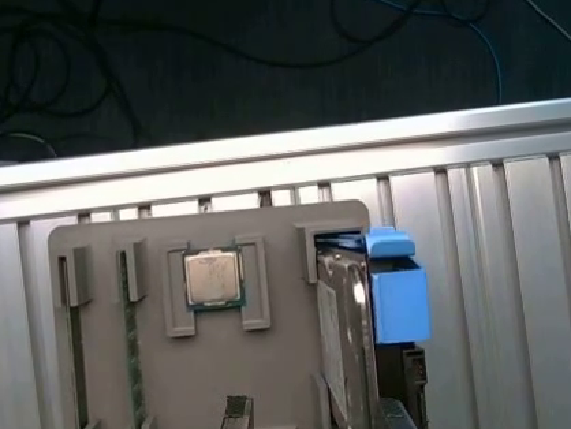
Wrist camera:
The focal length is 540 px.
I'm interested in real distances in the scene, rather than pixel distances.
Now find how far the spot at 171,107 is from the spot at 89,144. 195 mm
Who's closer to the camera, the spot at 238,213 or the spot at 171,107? the spot at 238,213
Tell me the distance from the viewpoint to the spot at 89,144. 1164 mm
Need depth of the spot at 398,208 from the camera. 362 mm
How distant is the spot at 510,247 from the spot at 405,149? 96 mm
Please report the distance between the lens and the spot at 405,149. 367 mm
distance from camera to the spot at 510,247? 365 mm
